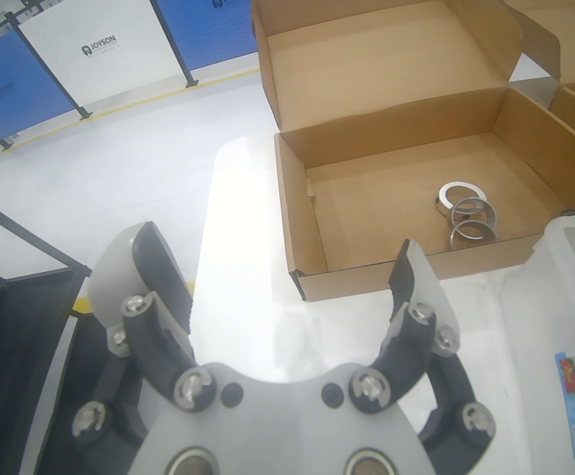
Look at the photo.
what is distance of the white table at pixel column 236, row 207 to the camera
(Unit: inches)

I'd estimate 13.8 in.

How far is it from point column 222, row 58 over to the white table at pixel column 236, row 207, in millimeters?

Best guess: 2925 mm.

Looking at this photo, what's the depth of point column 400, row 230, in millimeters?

Roughly 275 mm.

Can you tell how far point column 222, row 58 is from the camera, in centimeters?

It's 247.7 cm away.

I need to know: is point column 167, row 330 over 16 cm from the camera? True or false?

False

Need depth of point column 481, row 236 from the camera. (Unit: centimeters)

About 24.8 cm.

